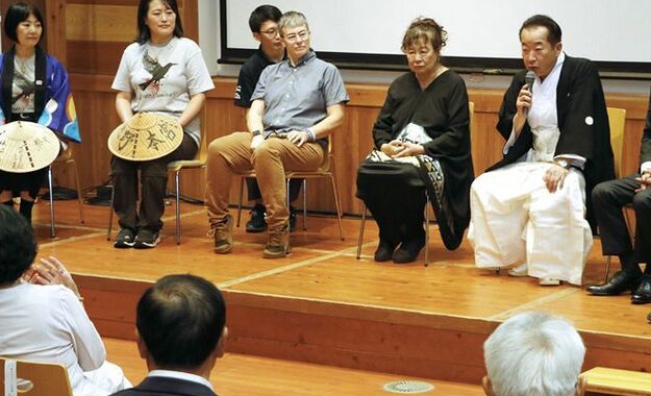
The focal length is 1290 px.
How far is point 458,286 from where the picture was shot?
580cm

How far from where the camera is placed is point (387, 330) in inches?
213

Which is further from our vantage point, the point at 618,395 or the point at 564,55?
the point at 564,55

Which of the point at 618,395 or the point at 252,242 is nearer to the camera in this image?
the point at 618,395

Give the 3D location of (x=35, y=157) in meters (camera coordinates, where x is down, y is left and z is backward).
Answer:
(-0.21, 1.53, -6.82)

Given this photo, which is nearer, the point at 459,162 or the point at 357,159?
the point at 459,162

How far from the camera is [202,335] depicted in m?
2.68

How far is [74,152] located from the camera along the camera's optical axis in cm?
857

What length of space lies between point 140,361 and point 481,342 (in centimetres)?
153

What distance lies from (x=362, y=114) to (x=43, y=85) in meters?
1.80

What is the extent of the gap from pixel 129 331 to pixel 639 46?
3017 millimetres

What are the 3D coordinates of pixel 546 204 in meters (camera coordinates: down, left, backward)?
(0.03, -0.99, -5.78)

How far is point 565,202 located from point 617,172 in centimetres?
40

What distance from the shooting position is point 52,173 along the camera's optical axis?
863 cm

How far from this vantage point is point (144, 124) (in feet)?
22.1

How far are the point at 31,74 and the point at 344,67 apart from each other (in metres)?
1.80

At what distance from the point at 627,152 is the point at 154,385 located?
4.55 meters

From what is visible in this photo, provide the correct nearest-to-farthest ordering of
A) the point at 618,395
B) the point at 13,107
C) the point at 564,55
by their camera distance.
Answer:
the point at 618,395, the point at 564,55, the point at 13,107

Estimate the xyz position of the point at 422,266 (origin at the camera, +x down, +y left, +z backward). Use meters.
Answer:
(0.33, -0.47, -6.24)

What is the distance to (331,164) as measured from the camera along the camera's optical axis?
748cm

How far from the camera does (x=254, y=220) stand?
721 centimetres

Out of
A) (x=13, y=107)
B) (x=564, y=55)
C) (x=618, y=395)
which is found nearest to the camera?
(x=618, y=395)

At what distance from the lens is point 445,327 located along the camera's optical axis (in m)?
5.27
